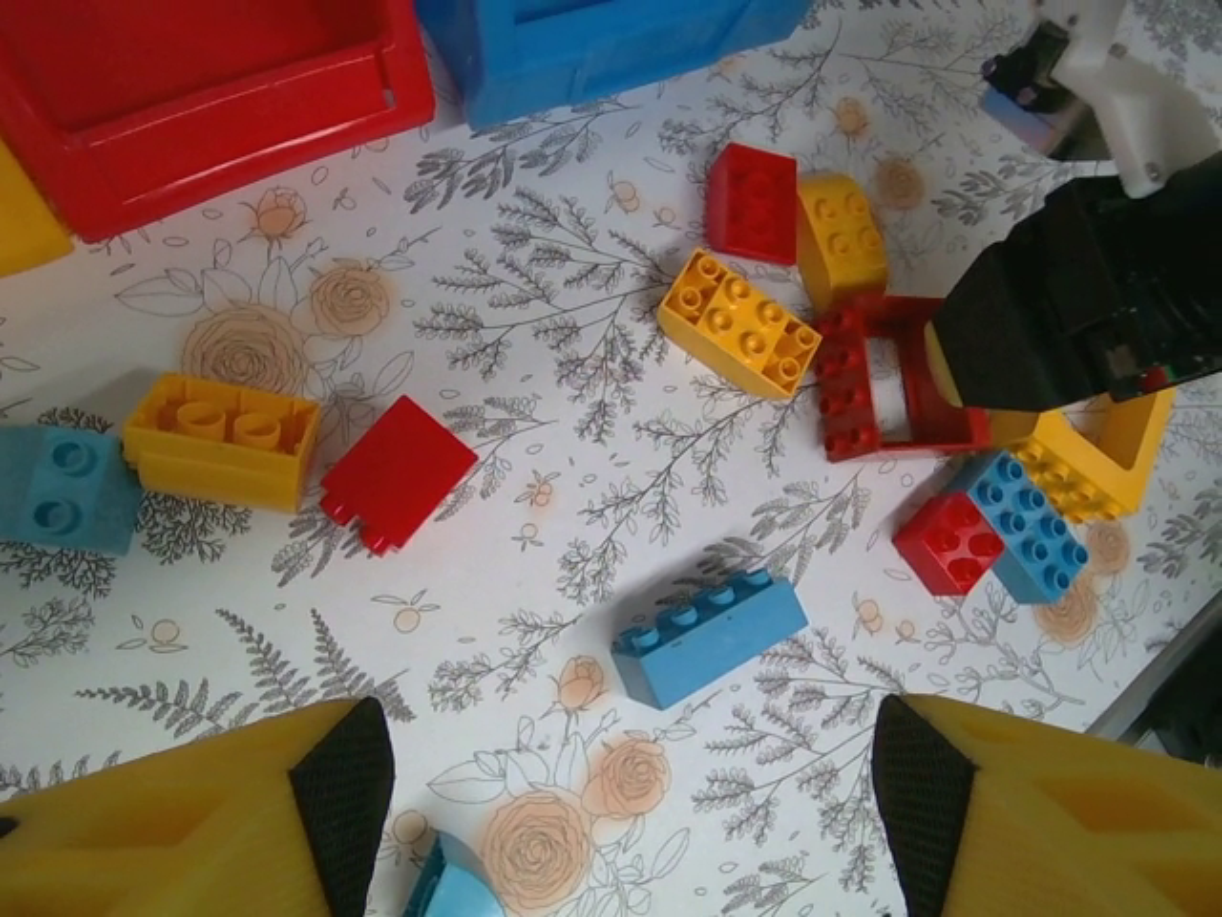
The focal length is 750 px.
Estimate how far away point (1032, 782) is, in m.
0.067
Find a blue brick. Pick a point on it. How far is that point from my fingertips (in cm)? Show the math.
Where the fingertips would meet: at (631, 732), depth ≈ 9.4 cm
Blue brick: at (705, 635), depth ≈ 25.3 cm
Forward = object depth - fingertip depth = 25.3 - 9.4 = 15.9 cm
Right of the fingertips ≈ 2.8 cm
Down from the fingertips ≈ 2.5 cm
Total distance = sqrt(forward^2 + right^2 + down^2) = sqrt(15.9^2 + 2.8^2 + 2.5^2) = 16.3 cm
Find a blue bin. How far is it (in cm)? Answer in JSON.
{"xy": [573, 46], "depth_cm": 25.2}
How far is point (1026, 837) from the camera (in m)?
0.061
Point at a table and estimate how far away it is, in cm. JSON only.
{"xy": [573, 516], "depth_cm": 27.9}
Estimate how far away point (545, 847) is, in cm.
25.5
